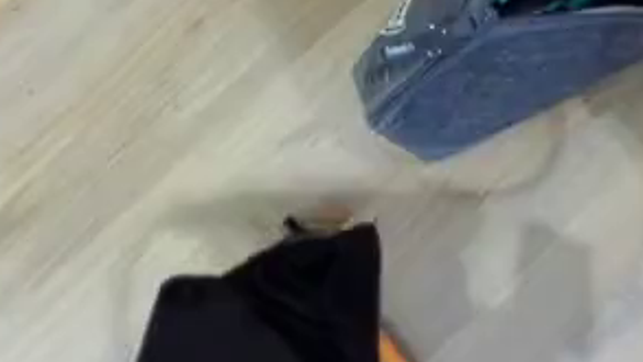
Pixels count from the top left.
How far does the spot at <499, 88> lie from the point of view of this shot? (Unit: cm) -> 42.0 centimetres
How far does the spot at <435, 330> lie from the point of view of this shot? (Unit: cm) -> 45.9 centimetres
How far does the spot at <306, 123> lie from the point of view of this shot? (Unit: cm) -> 47.3 centimetres
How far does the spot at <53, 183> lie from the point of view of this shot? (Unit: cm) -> 46.9 centimetres
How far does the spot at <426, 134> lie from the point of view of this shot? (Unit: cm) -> 44.0 centimetres
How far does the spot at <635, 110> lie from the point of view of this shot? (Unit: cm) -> 47.4 centimetres
